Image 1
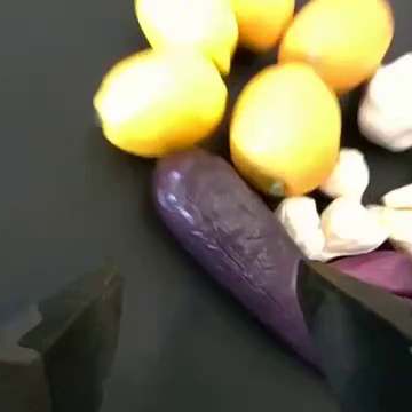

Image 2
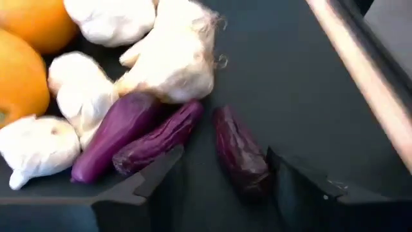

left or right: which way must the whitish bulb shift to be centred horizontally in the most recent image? Right.
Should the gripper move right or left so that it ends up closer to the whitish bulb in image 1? Right.
